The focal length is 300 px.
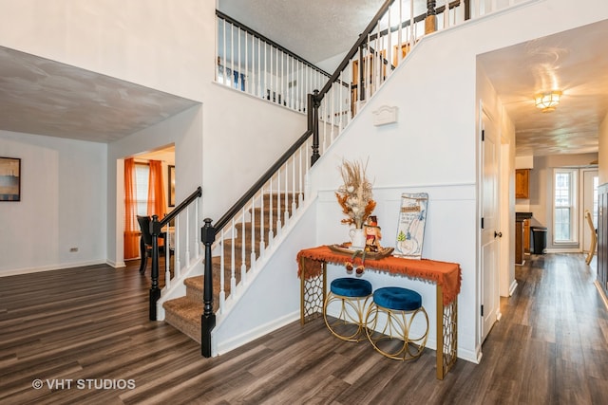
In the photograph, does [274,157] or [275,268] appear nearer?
[275,268]

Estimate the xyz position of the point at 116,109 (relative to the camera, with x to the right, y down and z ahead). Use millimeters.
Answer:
(-2570, -1275, 4105)

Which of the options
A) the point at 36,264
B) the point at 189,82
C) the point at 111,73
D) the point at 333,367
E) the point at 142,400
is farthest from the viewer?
the point at 36,264

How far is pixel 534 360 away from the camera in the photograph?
8.23 ft

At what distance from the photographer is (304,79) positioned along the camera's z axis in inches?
235

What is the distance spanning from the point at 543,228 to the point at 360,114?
7.49 m

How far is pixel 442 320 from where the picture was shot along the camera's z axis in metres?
2.26

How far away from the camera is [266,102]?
15.0 ft

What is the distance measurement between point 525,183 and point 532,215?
2.84 feet

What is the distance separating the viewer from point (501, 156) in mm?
3963

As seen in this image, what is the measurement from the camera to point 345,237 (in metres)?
3.36

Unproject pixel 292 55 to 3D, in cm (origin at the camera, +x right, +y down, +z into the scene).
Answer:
(-19, -239, 487)

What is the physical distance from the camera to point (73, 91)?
3.45 m

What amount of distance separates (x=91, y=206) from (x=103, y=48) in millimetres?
4358

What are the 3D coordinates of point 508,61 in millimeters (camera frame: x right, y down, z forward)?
(1712, -1184, 2506)

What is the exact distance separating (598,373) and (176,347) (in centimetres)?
347

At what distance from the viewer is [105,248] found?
6441mm

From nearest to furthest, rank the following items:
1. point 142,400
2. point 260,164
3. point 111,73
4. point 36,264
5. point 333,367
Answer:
point 142,400, point 333,367, point 111,73, point 260,164, point 36,264

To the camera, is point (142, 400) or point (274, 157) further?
point (274, 157)

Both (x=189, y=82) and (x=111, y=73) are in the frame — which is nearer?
(x=111, y=73)

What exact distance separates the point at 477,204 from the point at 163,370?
2869 millimetres

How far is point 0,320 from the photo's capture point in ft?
10.9

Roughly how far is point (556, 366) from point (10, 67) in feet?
18.1
